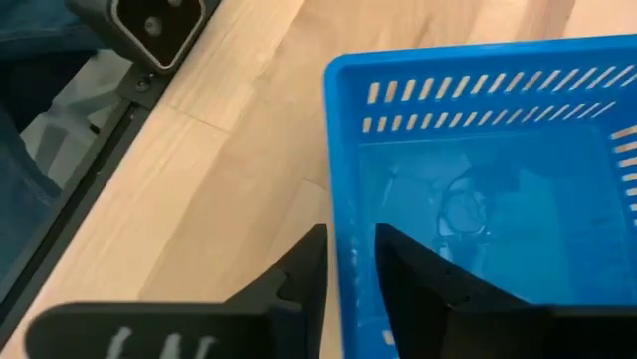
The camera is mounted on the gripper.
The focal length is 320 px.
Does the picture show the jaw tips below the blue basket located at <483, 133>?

yes

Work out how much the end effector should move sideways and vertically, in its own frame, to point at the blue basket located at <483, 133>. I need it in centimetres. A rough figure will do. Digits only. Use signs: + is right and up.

[+7, +2]

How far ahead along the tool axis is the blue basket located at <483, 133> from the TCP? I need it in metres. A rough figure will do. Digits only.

0.06

